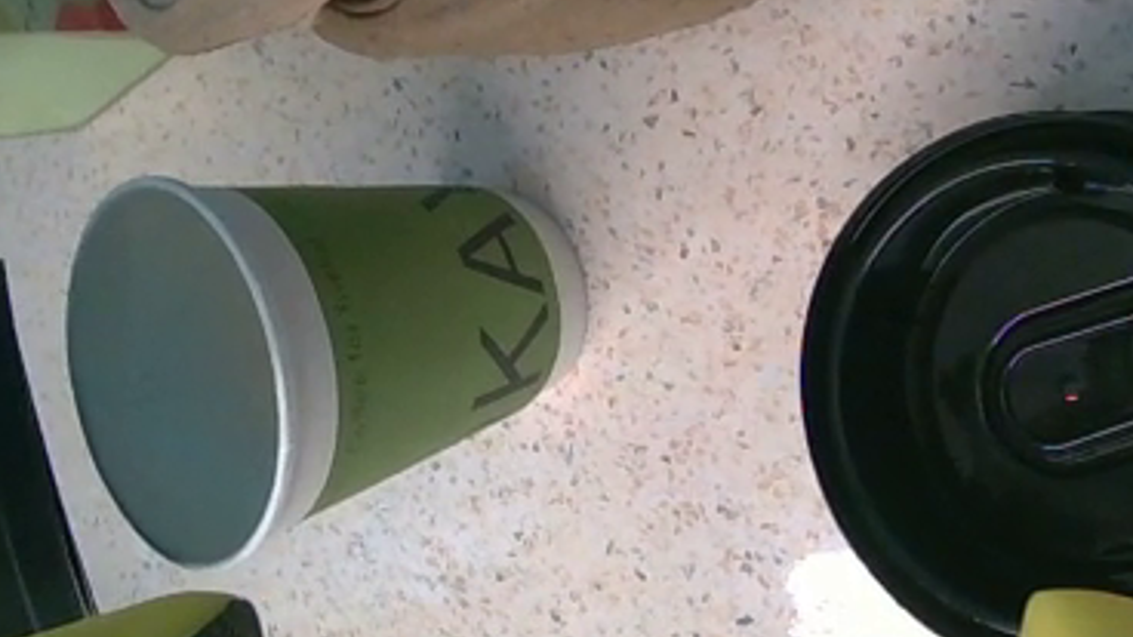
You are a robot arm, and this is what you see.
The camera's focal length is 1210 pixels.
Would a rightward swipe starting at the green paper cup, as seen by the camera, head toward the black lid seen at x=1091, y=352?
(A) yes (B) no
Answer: A
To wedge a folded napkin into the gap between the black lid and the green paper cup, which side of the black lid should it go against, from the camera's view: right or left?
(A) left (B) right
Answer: A
